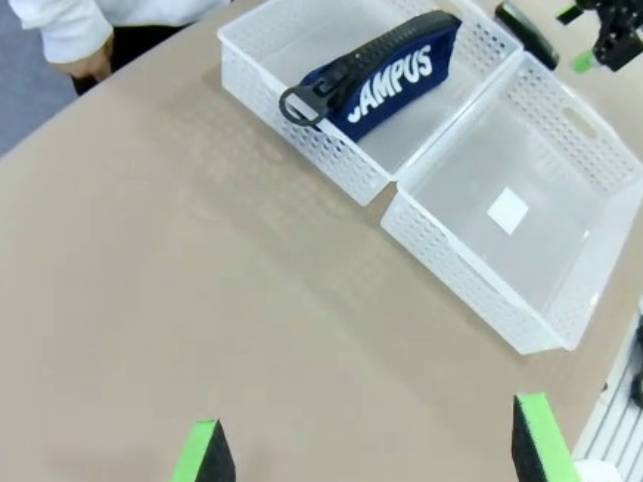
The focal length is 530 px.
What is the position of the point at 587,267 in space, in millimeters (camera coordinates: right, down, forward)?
(283, 25, 520)

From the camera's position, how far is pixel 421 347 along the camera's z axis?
1.550 feet

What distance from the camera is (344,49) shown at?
59.3cm

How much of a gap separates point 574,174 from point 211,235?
17.65 inches

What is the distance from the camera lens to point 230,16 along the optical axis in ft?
1.879

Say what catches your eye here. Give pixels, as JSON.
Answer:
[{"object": "slim black stapler", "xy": [524, 30]}]

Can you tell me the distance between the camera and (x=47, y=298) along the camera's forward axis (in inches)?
15.74

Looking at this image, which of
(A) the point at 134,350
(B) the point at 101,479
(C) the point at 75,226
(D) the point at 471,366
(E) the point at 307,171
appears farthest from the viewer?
(E) the point at 307,171

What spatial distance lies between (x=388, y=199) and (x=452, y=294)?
11.1cm

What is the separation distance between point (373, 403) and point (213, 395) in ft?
0.445

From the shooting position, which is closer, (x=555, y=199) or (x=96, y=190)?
(x=96, y=190)

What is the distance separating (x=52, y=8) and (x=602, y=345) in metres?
0.736

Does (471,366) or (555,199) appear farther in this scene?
(555,199)

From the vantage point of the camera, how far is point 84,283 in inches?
16.30

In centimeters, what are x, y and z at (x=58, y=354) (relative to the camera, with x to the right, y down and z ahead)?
(-21.0, 8.8, 38.5)

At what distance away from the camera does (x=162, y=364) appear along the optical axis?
1.331ft

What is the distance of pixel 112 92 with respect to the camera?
0.494 m

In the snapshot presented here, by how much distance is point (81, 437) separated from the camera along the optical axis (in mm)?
364
